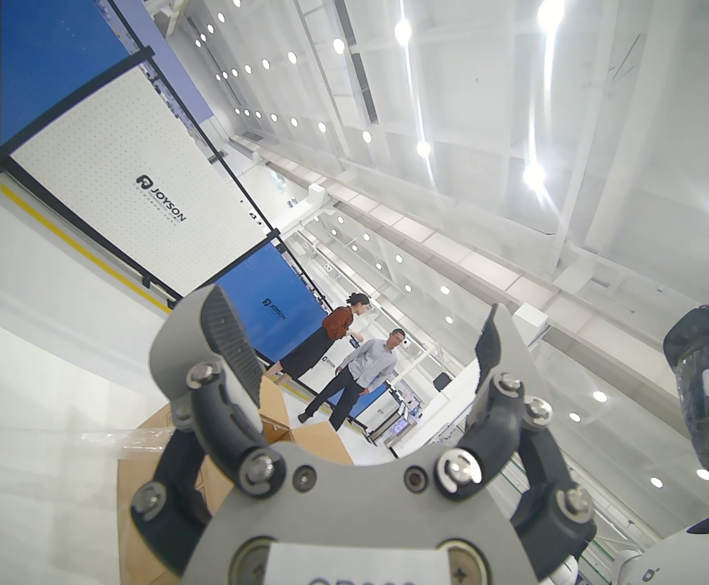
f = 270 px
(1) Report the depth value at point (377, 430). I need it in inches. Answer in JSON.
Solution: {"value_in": 259.9}
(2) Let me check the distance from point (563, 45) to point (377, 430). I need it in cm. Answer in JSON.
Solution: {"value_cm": 885.9}
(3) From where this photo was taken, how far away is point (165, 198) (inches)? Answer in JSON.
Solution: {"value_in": 75.2}
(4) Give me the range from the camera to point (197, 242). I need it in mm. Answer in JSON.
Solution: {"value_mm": 2209}
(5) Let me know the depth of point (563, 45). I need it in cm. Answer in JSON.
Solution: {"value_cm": 423.1}
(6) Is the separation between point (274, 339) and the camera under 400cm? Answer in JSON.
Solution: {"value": true}
